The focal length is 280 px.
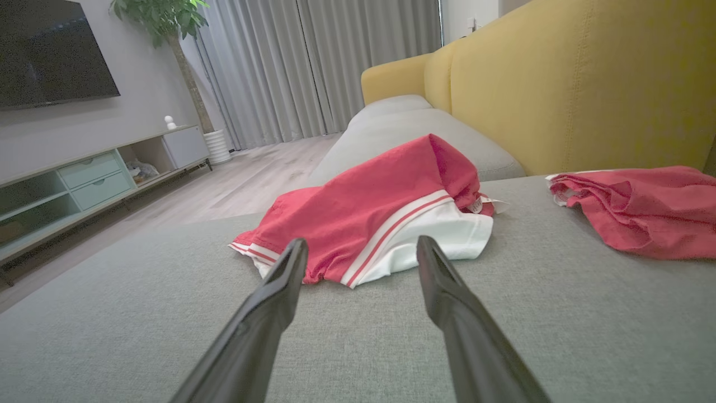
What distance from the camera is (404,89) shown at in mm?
2670

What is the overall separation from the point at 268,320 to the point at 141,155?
3.174 meters

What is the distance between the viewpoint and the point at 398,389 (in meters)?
0.177

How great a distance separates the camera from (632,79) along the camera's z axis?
449 millimetres

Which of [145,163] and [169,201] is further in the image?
[145,163]

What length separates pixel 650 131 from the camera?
1.571 feet

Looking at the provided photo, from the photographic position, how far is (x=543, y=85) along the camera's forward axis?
1.817 ft

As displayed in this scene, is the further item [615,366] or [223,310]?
[223,310]

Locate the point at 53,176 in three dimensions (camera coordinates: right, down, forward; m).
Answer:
(-1.874, -0.295, 1.612)

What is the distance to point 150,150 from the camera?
2.448m

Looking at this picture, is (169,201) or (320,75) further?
(320,75)

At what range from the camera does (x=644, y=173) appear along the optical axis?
28.2cm

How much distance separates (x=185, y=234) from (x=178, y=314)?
0.796 feet

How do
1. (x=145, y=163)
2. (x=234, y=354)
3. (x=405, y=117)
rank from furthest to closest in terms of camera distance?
1. (x=145, y=163)
2. (x=405, y=117)
3. (x=234, y=354)

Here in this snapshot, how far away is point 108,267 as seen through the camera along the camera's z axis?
421 millimetres

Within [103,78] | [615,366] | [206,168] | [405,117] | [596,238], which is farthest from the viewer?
[206,168]

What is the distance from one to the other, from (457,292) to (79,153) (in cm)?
297.8

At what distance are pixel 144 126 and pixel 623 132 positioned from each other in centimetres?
340.1

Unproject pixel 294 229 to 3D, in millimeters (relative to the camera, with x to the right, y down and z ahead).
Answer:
(-68, 6, 294)

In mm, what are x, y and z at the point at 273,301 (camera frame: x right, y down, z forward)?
(-23, 22, 77)

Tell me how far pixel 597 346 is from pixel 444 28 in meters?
3.539

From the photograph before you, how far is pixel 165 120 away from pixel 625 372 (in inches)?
143.29

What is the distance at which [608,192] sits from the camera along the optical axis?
10.14 inches
